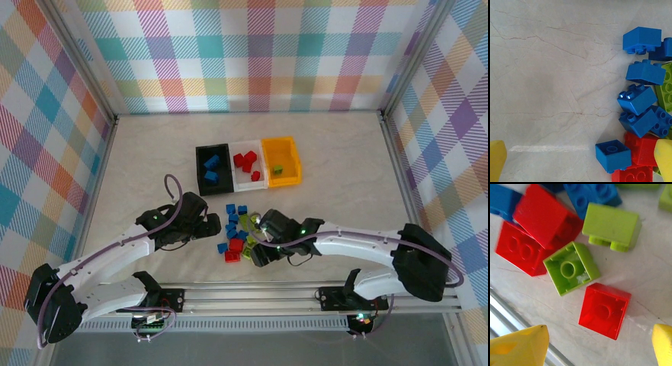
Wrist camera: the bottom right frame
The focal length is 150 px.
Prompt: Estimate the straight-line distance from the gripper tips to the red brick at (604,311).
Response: Distance is 2.3 centimetres.

